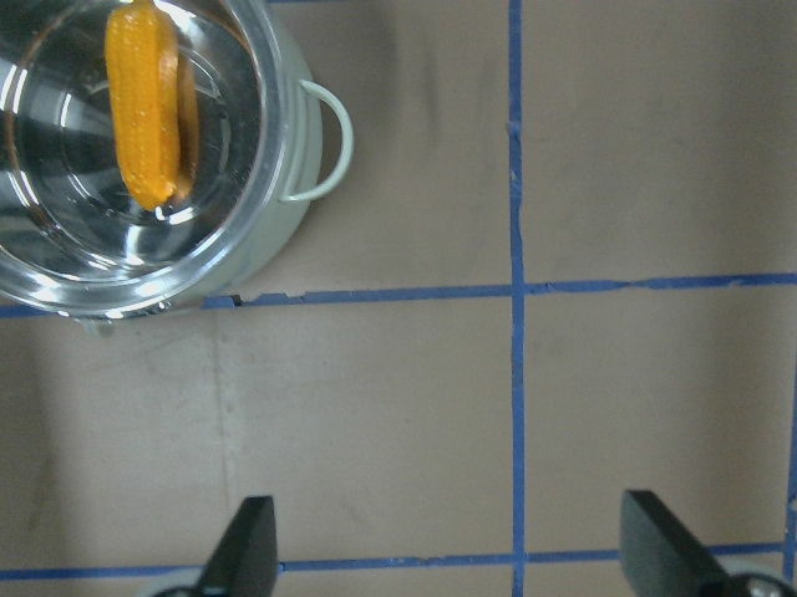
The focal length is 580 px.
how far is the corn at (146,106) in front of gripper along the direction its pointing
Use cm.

22.8 centimetres.

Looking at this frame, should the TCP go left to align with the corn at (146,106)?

Yes.

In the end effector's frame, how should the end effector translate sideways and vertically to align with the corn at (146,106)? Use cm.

Left: 17.8 centimetres and up: 16.3 centimetres.

